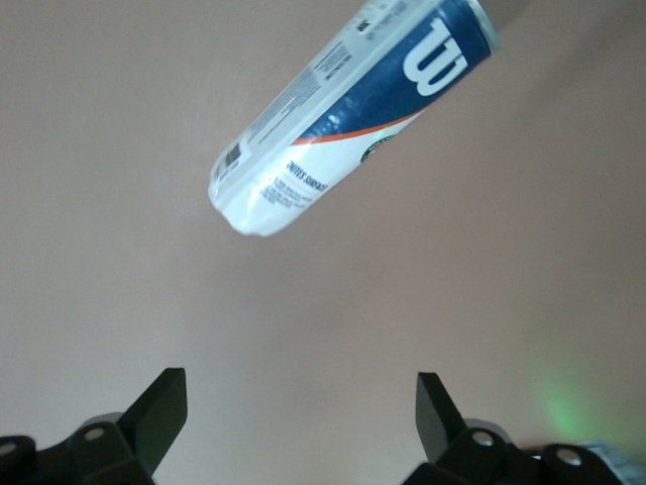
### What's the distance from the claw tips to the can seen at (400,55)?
About 185 mm.

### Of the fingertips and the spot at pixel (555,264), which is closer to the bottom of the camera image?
The fingertips.

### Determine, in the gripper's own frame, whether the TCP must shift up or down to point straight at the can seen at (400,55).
Up.

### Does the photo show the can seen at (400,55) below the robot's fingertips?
No.

